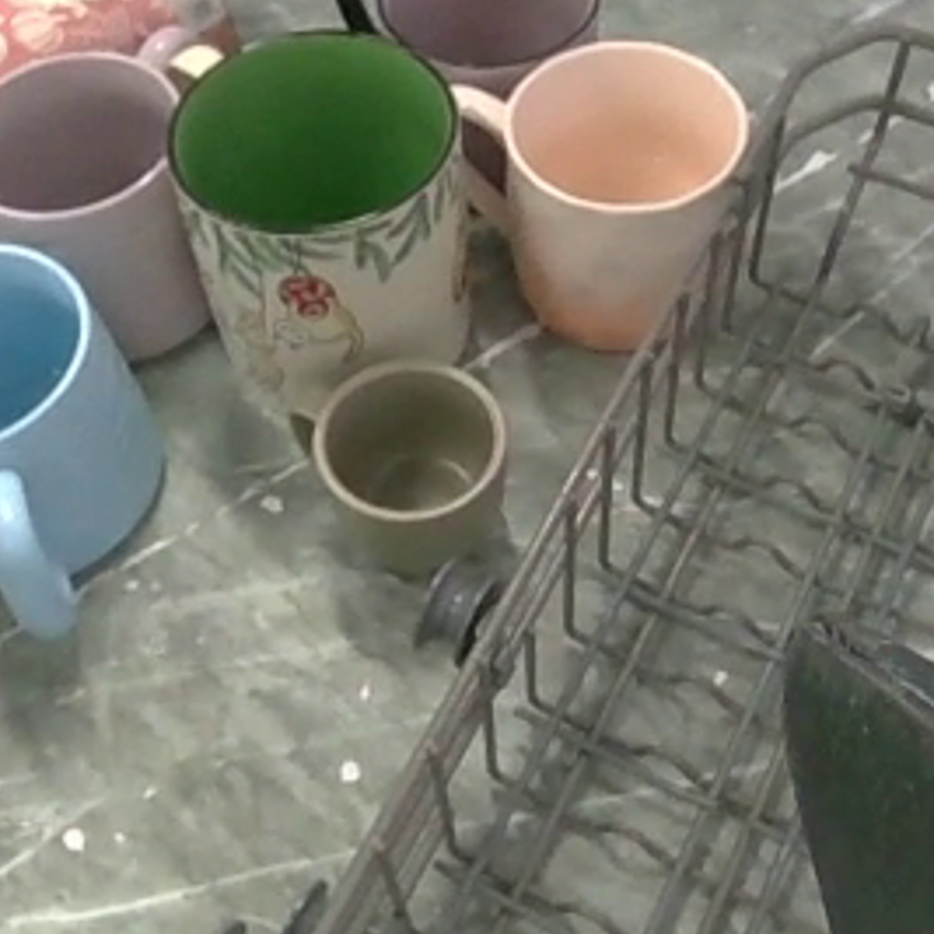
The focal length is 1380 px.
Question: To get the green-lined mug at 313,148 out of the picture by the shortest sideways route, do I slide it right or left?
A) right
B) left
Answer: B

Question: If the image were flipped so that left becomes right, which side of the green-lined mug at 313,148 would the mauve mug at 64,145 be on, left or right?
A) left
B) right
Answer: B

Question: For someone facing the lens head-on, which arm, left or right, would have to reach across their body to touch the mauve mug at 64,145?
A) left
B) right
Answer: A

